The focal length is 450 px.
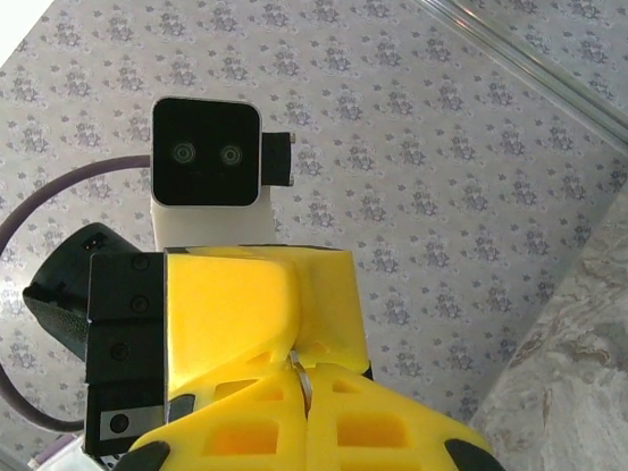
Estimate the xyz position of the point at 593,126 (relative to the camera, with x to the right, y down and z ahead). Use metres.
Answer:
(0.459, -0.179, 0.730)

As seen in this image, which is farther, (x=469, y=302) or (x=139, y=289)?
(x=469, y=302)

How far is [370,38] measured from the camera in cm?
71.8

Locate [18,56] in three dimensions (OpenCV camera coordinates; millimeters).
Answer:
(-476, -289, 687)

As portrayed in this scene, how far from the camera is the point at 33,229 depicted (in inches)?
26.97

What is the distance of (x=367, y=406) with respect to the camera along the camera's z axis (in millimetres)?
74

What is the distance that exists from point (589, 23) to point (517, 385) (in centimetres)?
50.2

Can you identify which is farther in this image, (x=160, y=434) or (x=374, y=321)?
(x=374, y=321)

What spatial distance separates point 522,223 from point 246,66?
51.3 centimetres

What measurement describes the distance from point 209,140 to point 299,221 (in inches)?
21.35

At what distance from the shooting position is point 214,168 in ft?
0.529

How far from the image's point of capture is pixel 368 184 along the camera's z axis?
0.711 m

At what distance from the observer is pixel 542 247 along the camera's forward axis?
722mm

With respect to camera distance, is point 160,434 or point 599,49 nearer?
point 160,434

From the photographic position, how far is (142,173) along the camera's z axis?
27.42 inches

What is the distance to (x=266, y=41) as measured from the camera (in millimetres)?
708

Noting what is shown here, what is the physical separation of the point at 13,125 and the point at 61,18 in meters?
0.190

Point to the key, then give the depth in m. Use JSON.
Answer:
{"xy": [298, 364], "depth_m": 0.092}
